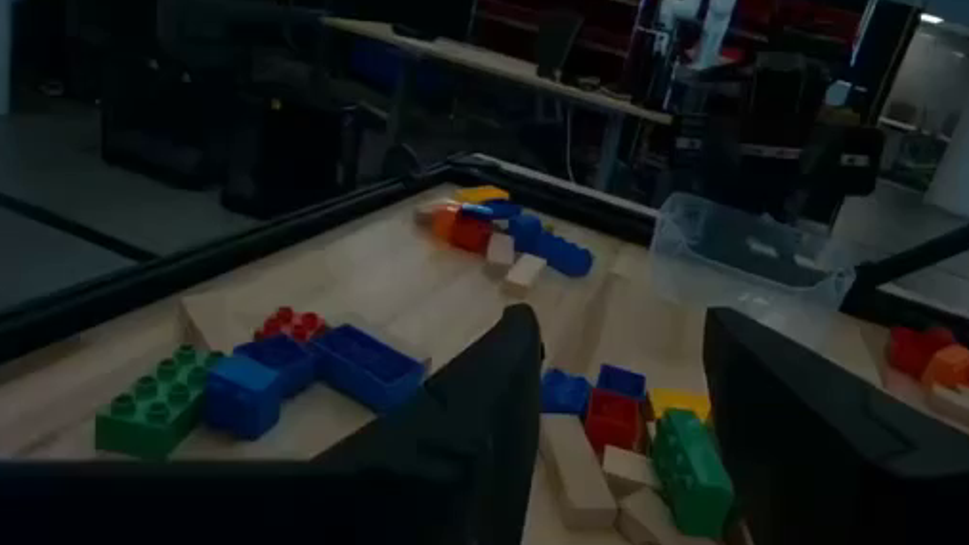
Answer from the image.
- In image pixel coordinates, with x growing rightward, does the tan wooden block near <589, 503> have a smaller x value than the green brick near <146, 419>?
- No
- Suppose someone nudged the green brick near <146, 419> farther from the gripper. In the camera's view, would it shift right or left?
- Left
